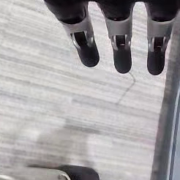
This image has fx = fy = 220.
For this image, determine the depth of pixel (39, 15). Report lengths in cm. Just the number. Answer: 67.1
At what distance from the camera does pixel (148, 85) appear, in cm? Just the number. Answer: 63.5
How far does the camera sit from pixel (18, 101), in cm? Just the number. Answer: 60.3
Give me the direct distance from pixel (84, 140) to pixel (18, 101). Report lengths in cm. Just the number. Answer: 18.2
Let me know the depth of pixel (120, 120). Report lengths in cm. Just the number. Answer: 60.1
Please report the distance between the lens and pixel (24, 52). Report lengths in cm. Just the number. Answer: 63.9
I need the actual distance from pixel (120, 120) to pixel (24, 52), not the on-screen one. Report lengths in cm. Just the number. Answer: 29.4
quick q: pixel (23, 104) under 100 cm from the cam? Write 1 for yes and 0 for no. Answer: 1
